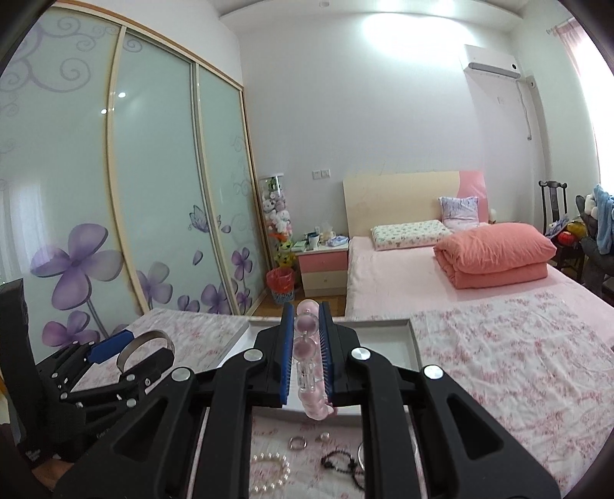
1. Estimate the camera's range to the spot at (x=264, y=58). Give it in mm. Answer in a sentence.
The spot at (x=264, y=58) lies at roughly 1967 mm from the camera.
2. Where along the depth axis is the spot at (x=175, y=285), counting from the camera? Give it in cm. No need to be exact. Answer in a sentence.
The z-distance from the camera to the spot at (x=175, y=285) is 122 cm.
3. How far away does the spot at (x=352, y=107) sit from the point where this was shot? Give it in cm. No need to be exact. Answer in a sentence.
Along the camera's viewing axis, the spot at (x=352, y=107) is 199 cm out.
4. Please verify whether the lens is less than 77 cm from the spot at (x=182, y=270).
no
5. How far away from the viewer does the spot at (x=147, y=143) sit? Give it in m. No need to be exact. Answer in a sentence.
From the viewpoint of this photo, the spot at (x=147, y=143) is 1.00 m away.
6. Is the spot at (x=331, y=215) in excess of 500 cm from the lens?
no
